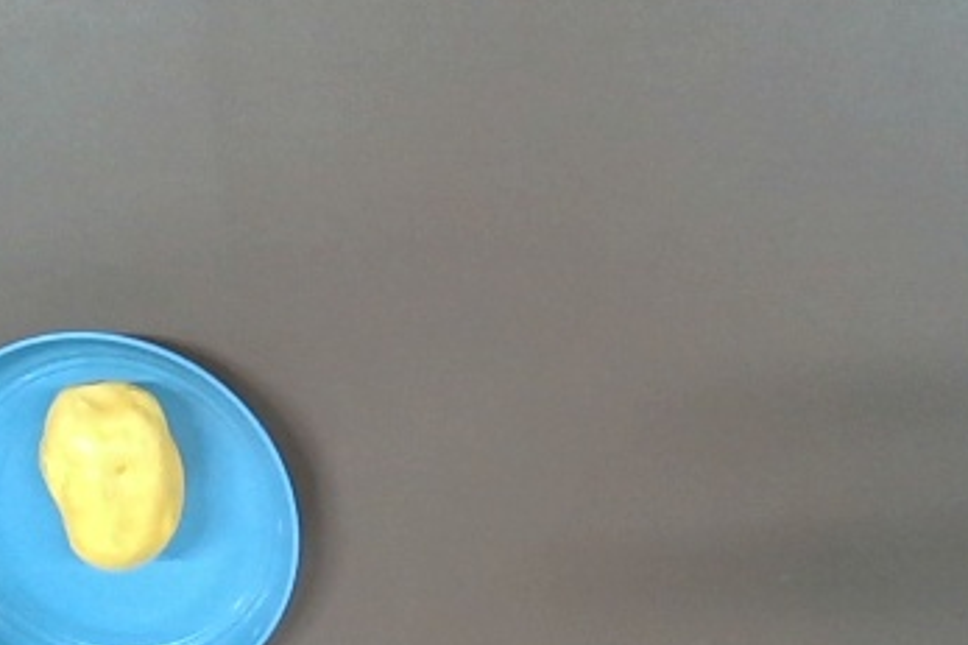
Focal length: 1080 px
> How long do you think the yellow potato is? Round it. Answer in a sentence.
In real life, the yellow potato is about 3 in long.
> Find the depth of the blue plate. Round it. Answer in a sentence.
The blue plate is at a depth of 22 in.
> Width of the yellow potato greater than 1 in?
yep
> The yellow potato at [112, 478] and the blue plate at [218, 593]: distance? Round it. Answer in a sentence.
Taking depth into account, the yellow potato and the blue plate are 4 in apart.
